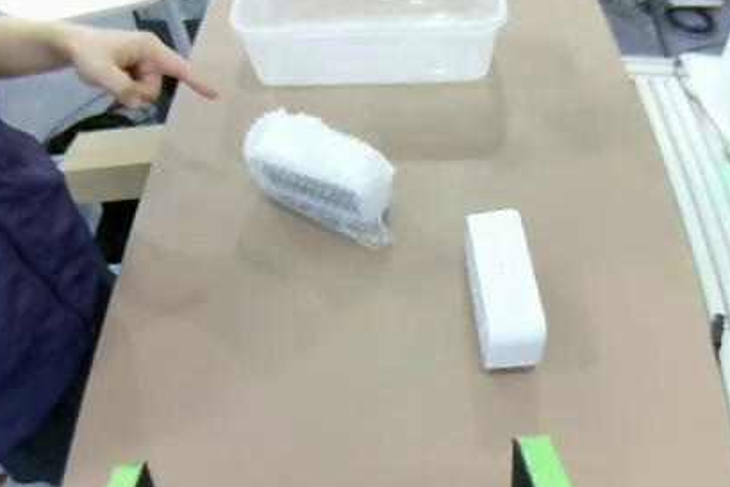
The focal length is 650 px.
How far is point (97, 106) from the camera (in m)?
2.259
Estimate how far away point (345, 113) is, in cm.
76.0
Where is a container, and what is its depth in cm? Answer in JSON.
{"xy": [363, 2], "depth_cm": 86.5}
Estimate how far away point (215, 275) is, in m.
0.647
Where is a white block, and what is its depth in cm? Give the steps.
Pixel: (502, 275)
Endpoints: (492, 213), (518, 366)
Span in the image = √((518 - 492)² + (366 - 213)²) = 155 px
Physical span ≈ 13.7 cm
Depth = focal length × physical span / span in the image = 650 × 13.7 / 155 = 57.5 cm
